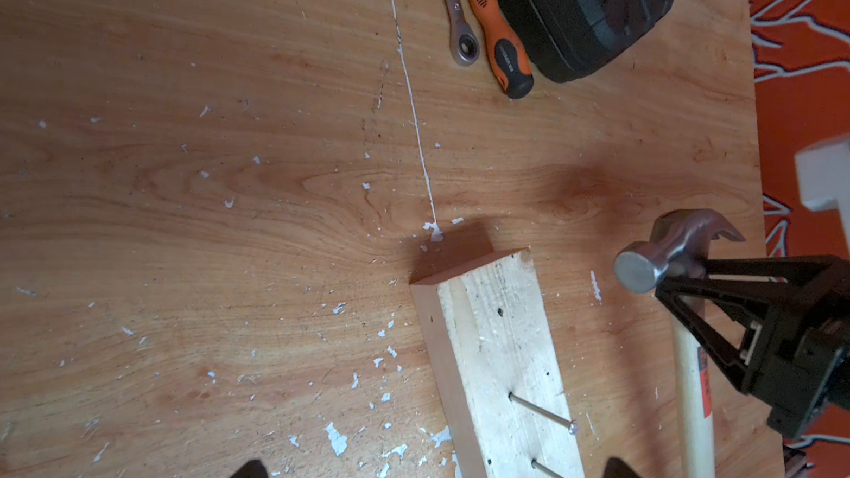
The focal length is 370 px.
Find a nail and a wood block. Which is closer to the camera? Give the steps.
Nail: pixel (570, 425), depth ≈ 19.4 cm
Wood block: pixel (480, 303), depth ≈ 22.9 cm
Compare the depths: 19.4 < 22.9
Closer: nail
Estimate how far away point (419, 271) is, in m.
0.254
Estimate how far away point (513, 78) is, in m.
0.276
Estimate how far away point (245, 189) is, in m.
0.203
